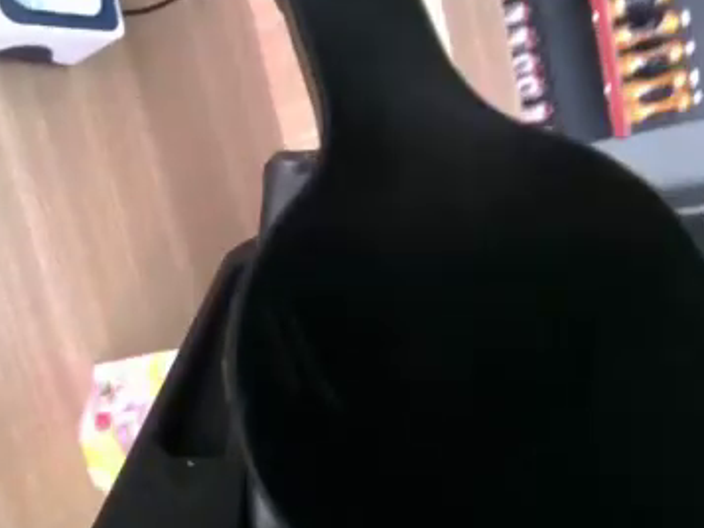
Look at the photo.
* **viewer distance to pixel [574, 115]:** 204 centimetres
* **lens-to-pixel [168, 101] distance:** 58 centimetres
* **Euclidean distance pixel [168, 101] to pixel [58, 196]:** 15 centimetres
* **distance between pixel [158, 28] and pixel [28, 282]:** 27 centimetres
